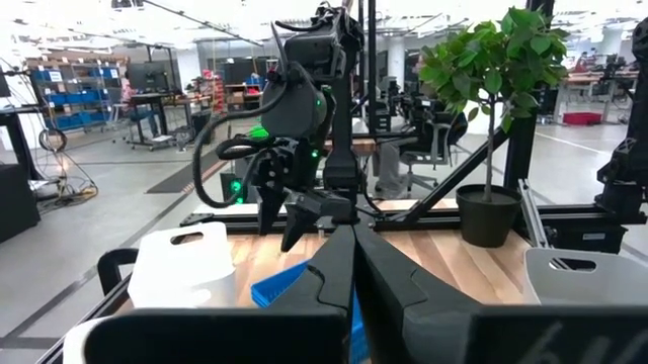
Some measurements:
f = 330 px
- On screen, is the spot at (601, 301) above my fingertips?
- no
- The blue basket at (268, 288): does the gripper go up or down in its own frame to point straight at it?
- down
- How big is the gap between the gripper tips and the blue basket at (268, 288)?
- 15 inches
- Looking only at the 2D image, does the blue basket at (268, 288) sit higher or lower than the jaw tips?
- lower
